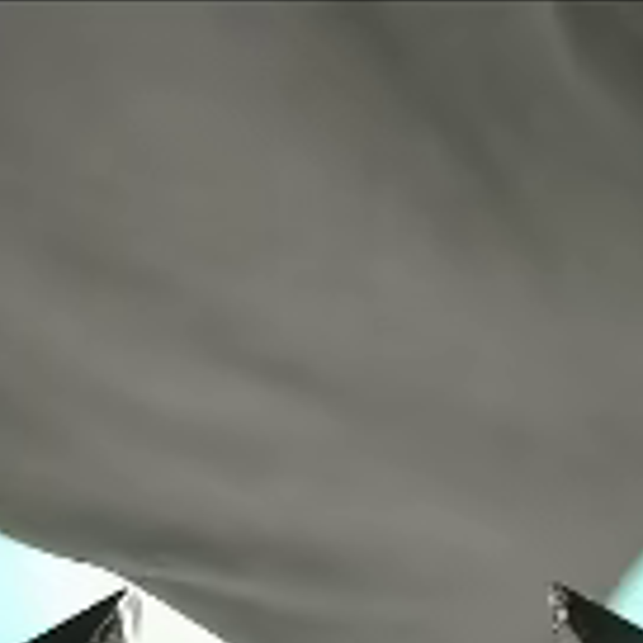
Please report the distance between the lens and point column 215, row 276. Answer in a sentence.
The distance from the camera to point column 215, row 276 is 11.2 inches.
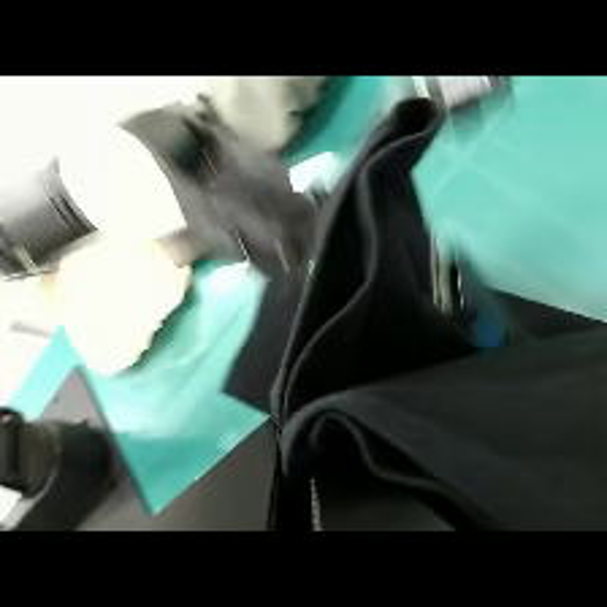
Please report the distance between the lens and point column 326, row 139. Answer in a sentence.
The distance from the camera to point column 326, row 139 is 22.3 inches.
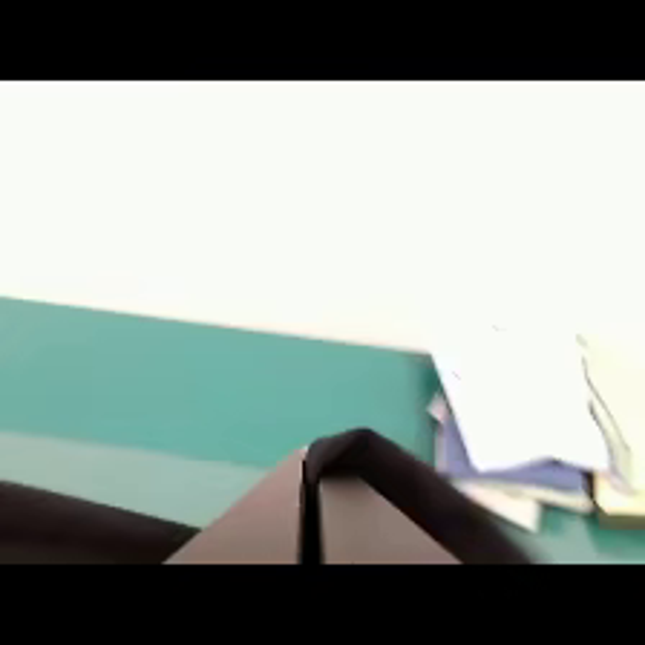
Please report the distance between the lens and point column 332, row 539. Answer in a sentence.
The distance from the camera to point column 332, row 539 is 4.7 inches.
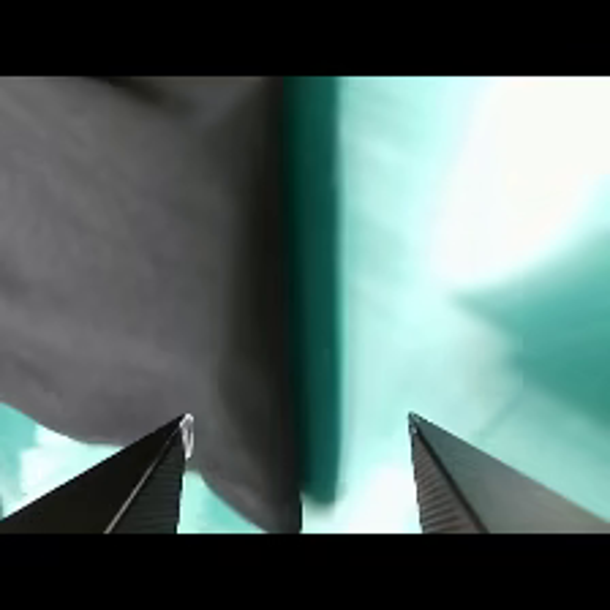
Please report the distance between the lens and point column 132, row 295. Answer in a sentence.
The distance from the camera to point column 132, row 295 is 8.3 inches.
